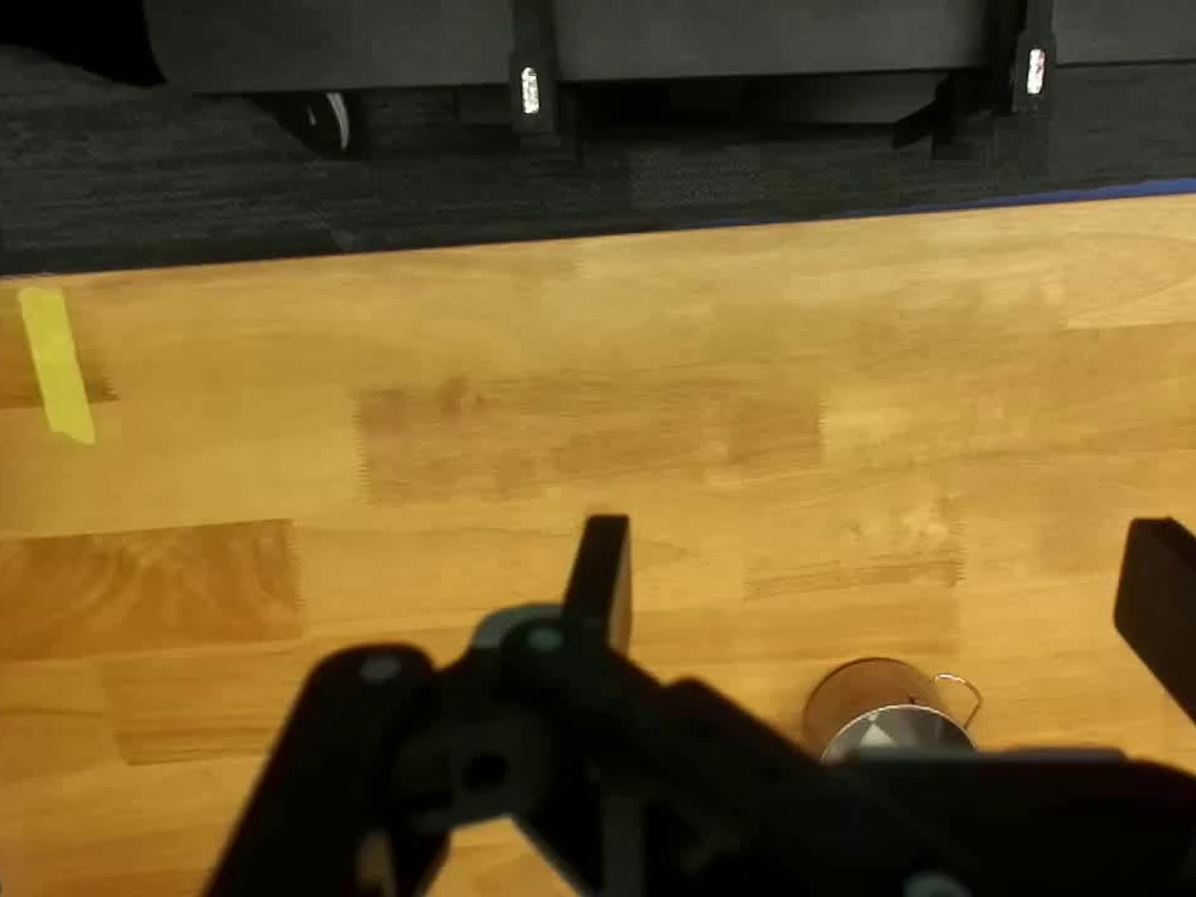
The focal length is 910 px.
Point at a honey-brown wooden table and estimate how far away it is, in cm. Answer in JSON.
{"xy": [649, 335], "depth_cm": 52.2}
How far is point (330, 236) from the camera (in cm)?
127.8
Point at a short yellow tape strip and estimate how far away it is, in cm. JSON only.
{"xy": [55, 364], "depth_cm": 52.1}
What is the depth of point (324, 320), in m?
0.52
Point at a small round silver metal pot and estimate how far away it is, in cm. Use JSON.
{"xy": [875, 699], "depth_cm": 53.3}
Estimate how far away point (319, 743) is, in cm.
9.5
